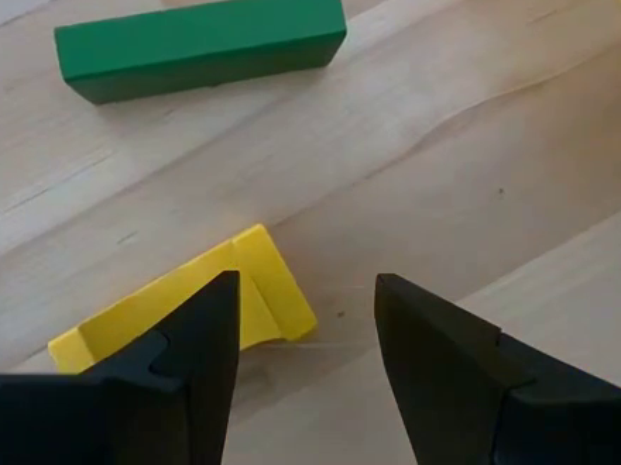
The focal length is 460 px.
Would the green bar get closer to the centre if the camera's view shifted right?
no
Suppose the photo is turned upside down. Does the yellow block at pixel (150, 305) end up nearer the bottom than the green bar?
no
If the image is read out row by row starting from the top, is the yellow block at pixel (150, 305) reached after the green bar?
yes
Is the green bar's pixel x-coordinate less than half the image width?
yes
